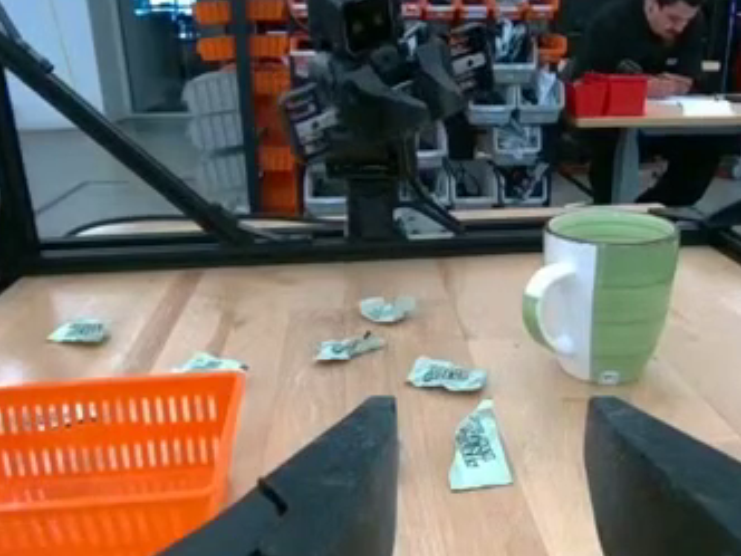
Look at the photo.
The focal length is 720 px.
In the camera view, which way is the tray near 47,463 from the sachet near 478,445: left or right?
Left

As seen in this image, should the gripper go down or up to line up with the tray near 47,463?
Down

